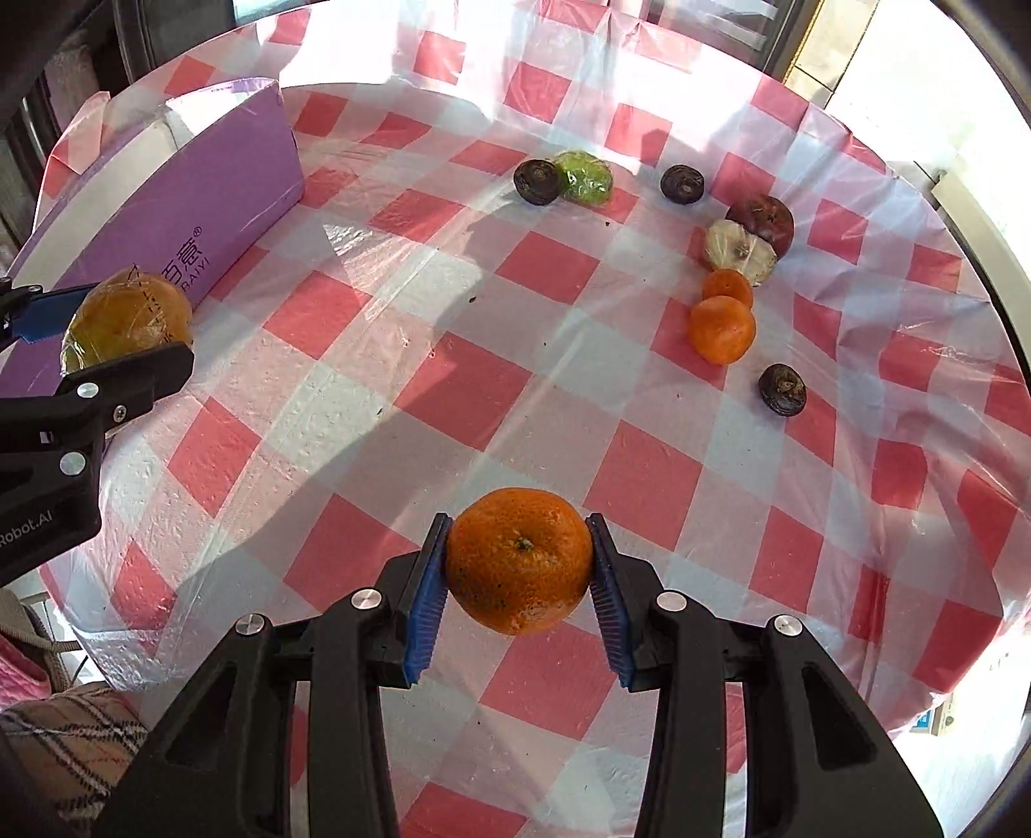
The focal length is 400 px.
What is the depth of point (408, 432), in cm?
20.2
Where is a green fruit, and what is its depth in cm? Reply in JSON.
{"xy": [588, 176], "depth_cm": 27.3}
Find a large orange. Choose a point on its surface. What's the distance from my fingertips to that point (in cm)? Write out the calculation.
Where the fingertips would meet: at (521, 537), depth ≈ 12.9 cm
Large orange: at (517, 568), depth ≈ 9.0 cm
Ahead = object depth - fingertip depth = 9.0 - 12.9 = -3.9 cm
Right of the fingertips ≈ -0.1 cm
Down from the fingertips ≈ -0.3 cm
Distance = √(ahead² + right² + down²) = √((-3.9)² + (-0.1)² + (-0.3)²) = 3.9 cm
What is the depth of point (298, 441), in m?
0.193
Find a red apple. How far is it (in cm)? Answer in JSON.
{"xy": [764, 216], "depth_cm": 25.4}
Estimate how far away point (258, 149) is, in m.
0.188
